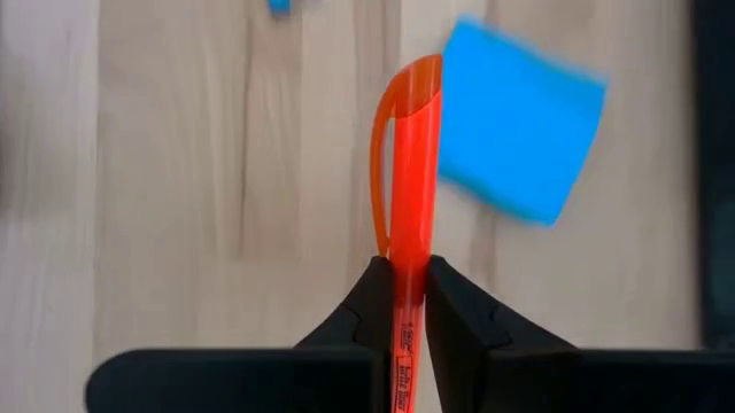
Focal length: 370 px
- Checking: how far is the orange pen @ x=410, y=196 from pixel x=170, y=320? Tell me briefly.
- The Euclidean distance from the orange pen @ x=410, y=196 to pixel x=170, y=320 measures 141 millimeters.
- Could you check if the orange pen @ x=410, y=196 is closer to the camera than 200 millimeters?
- yes
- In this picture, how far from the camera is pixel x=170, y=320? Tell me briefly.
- The camera is separated from pixel x=170, y=320 by 170 millimeters.
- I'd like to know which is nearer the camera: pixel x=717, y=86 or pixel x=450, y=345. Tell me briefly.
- Of the two, pixel x=717, y=86 and pixel x=450, y=345, the one nearest the camera is pixel x=450, y=345.
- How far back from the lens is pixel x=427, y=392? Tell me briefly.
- Pixel x=427, y=392 lies at roughly 176 millimeters from the camera.
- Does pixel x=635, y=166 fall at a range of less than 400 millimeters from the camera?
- yes
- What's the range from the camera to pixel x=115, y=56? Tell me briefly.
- Pixel x=115, y=56 appears at a camera distance of 169 millimeters.
